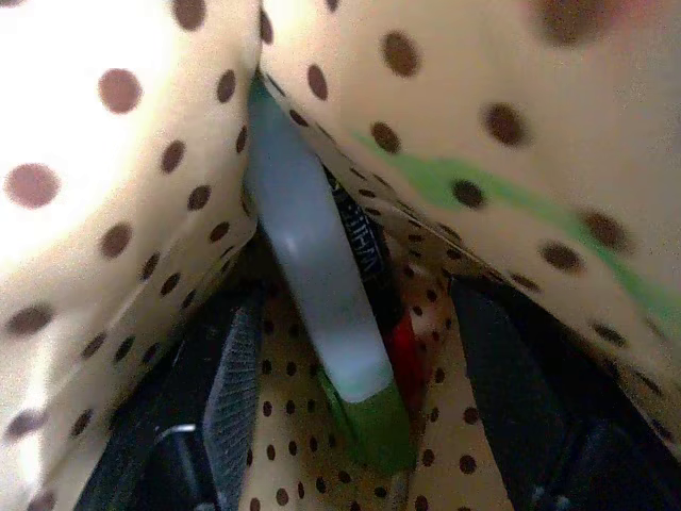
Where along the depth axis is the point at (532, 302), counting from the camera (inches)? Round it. It's roughly 3 in from the lens.
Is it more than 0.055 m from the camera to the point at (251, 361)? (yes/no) yes
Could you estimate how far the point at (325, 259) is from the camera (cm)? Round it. Estimated at 9 cm.
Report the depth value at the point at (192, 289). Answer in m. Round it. 0.08 m or so.
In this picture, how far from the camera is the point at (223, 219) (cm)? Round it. About 8 cm.
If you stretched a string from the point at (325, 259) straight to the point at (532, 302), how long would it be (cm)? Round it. It's about 4 cm.
